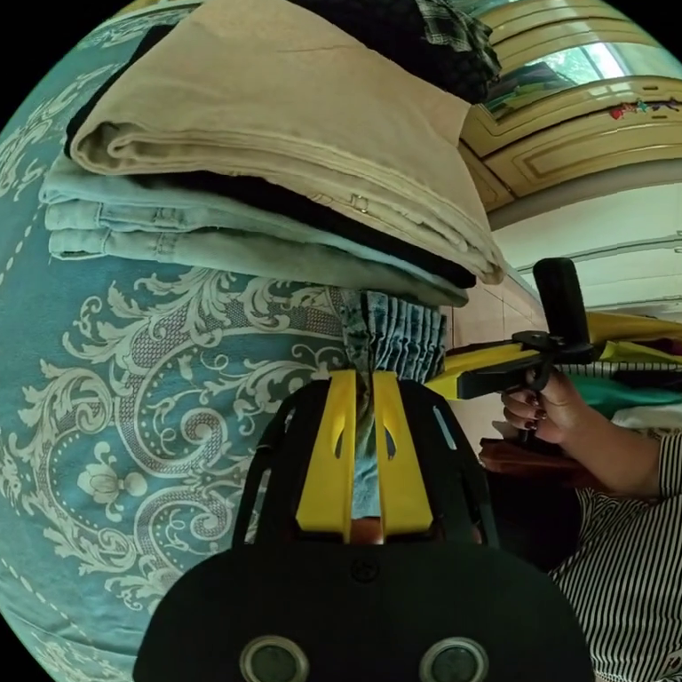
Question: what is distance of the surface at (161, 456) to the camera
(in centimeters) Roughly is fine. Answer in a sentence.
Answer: The distance from the camera to the surface at (161, 456) is 18 centimeters.

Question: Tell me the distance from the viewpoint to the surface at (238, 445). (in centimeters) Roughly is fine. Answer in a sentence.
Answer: The depth of the surface at (238, 445) is 22 centimeters.

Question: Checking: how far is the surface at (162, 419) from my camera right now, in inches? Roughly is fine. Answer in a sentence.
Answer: The surface at (162, 419) appears at a camera distance of 7 inches.

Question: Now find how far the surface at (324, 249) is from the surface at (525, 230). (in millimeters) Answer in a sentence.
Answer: A string stretched from the surface at (525, 230) to the surface at (324, 249) would measure 1787 millimeters.

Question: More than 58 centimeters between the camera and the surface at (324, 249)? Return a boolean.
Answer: False

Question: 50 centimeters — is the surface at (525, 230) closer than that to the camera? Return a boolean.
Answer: False

